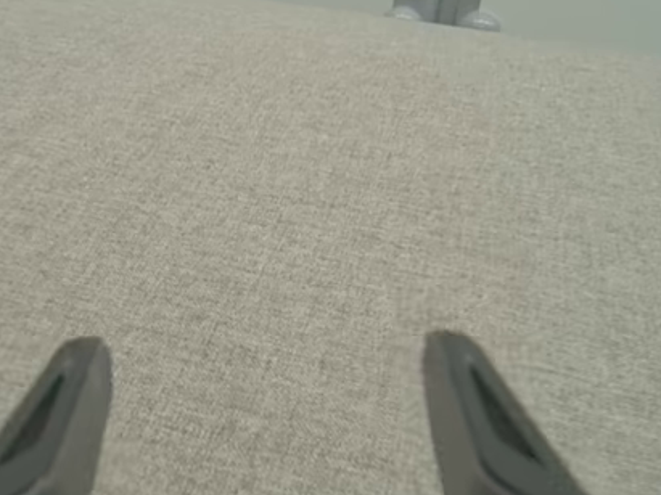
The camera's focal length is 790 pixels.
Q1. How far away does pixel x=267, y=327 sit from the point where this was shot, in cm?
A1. I'd estimate 19.1 centimeters.

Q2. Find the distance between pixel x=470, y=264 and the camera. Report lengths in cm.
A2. The camera is 21.6 centimeters from pixel x=470, y=264.

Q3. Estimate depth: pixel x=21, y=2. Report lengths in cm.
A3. 34.5 centimeters, roughly.

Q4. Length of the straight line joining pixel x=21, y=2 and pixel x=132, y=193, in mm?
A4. ~170 millimeters

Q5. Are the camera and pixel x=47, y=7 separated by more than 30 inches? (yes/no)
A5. No

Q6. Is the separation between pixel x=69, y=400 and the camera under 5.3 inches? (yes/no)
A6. Yes

